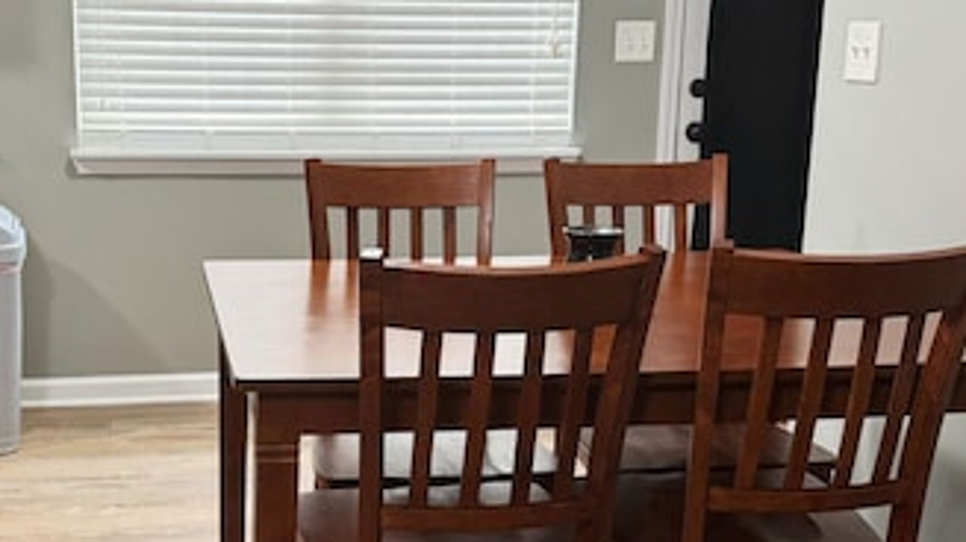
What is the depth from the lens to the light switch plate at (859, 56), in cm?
279.5
